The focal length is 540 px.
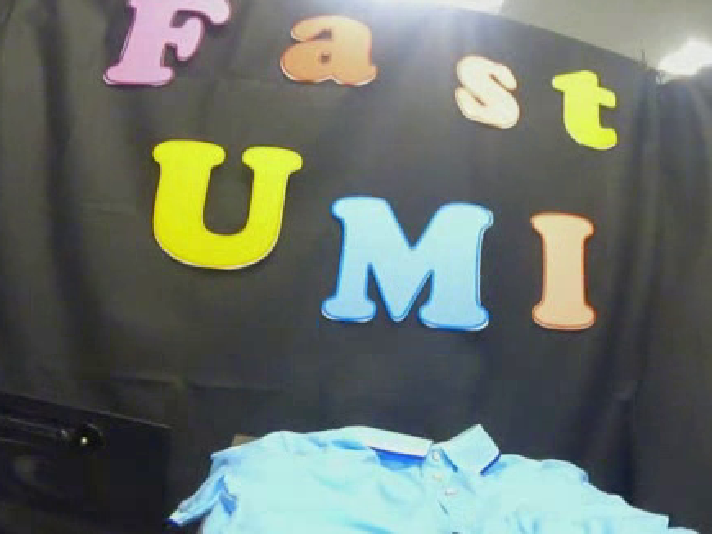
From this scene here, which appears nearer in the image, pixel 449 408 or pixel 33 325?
pixel 33 325

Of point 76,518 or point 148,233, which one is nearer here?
point 76,518

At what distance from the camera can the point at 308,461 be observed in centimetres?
41.7

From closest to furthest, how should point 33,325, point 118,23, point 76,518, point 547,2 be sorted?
point 76,518, point 33,325, point 118,23, point 547,2

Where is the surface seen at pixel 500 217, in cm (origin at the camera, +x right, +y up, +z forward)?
(33.6, 14.0, 122.4)

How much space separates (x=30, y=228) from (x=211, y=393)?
569 millimetres

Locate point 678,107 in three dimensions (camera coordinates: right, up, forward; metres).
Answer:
(0.964, 0.587, 1.345)

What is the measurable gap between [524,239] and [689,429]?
25.56 inches

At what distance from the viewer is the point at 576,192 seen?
1.280 metres

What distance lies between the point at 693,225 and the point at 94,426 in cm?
139.6

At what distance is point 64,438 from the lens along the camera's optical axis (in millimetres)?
507

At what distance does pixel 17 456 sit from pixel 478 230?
3.406ft

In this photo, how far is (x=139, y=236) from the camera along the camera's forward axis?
1083 millimetres

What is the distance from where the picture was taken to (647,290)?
1.260 meters

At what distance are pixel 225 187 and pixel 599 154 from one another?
968mm

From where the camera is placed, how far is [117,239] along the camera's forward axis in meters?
1.066

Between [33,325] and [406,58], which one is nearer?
[33,325]

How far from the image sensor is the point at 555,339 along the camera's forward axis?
47.51 inches

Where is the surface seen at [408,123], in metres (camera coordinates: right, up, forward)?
(0.122, 0.385, 1.207)

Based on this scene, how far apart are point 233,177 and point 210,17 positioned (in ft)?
1.658

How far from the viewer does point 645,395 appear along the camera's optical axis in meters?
1.171

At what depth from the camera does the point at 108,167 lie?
3.523 ft

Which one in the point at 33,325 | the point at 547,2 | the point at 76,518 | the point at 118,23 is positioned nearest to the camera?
the point at 76,518
